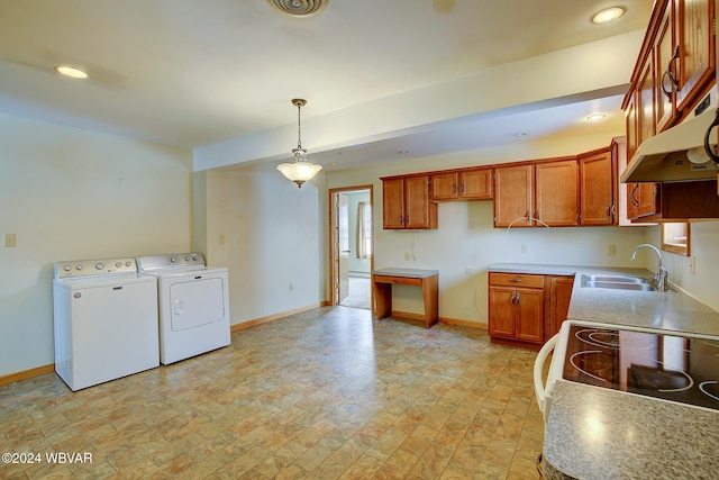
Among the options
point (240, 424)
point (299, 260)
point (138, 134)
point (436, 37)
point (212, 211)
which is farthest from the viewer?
point (299, 260)

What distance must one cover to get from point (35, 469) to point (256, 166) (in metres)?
3.72

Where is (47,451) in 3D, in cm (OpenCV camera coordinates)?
(-193, 131, 207)

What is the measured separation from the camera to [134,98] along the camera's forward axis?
2711mm

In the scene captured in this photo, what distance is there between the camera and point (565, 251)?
13.1 ft

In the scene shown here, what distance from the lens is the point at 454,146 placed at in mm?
4219

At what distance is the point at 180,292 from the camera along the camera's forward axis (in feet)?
11.5

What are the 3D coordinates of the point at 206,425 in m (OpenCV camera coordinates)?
(-1.06, 1.29, 2.32)

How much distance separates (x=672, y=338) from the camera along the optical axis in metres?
1.40

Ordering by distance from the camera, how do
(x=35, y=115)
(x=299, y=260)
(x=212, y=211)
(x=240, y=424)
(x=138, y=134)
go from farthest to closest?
1. (x=299, y=260)
2. (x=212, y=211)
3. (x=138, y=134)
4. (x=35, y=115)
5. (x=240, y=424)

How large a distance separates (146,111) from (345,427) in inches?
123

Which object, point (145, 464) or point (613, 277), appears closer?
point (145, 464)

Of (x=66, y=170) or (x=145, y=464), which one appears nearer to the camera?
(x=145, y=464)

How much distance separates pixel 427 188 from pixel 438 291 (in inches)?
58.9

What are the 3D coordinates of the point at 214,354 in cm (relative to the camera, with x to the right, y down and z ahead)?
(-161, 127, 370)

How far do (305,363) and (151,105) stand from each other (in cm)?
275

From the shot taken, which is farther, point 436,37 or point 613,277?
point 613,277

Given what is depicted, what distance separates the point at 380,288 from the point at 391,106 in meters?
2.97

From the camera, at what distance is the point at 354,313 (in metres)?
5.45

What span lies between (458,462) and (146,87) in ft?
10.9

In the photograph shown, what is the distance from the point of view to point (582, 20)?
178 cm

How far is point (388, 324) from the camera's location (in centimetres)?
480

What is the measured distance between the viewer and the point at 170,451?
2.05 metres
